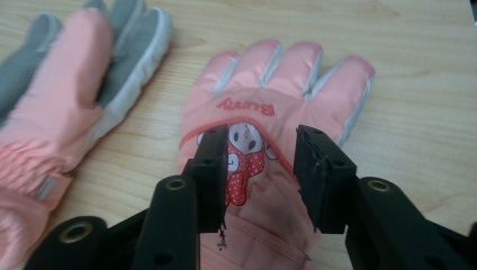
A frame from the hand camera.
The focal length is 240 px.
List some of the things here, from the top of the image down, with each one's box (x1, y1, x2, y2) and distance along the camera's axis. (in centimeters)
1. pink glove: [0, 9, 112, 269], 13.3 cm
2. pink glove: [179, 39, 375, 270], 14.2 cm

